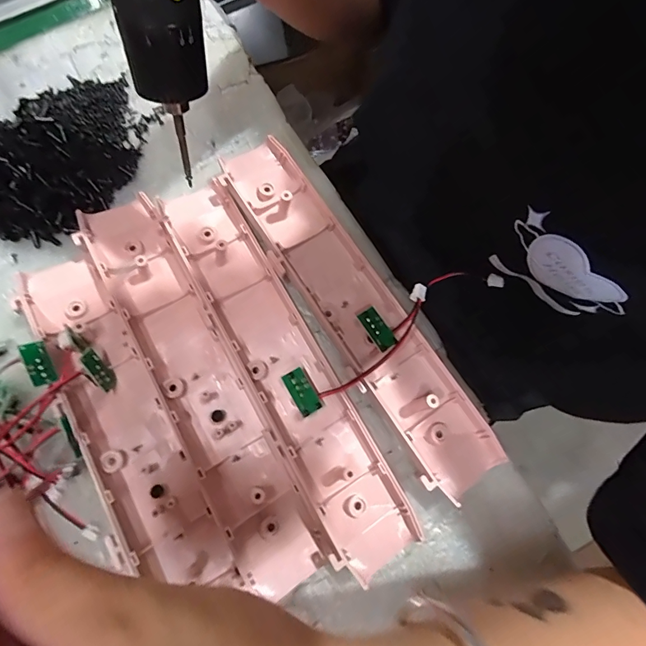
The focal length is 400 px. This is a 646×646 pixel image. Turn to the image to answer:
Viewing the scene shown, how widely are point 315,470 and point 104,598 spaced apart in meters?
0.168

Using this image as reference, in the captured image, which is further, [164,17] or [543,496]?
[543,496]

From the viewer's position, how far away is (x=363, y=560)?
0.248 meters

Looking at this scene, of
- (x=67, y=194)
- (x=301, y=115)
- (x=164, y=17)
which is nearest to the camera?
(x=164, y=17)

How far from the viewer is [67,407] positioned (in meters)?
0.247

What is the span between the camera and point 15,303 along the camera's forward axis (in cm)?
25.6

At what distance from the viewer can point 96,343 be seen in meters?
0.274

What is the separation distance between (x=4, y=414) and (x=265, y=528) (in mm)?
177

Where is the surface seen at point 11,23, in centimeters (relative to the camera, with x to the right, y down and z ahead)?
(-27.3, -26.2, 33.3)

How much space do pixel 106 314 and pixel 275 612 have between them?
0.738 feet

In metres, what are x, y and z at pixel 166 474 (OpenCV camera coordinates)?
(-0.100, 0.096, 0.261)

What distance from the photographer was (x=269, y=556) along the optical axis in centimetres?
24.7

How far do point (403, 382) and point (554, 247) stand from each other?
0.129 m

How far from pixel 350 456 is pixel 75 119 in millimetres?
316

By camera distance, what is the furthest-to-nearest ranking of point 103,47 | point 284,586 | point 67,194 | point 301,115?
point 301,115 → point 103,47 → point 67,194 → point 284,586

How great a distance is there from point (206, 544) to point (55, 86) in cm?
36.4

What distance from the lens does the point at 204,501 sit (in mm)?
254

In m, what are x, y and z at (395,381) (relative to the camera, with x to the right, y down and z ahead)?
(0.049, 0.039, 0.277)

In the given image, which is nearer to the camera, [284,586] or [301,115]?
[284,586]

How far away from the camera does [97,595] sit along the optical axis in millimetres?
107

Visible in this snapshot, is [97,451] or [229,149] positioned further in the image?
[229,149]

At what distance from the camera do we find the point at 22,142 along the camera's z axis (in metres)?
0.275

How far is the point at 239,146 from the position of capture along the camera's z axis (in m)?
0.310
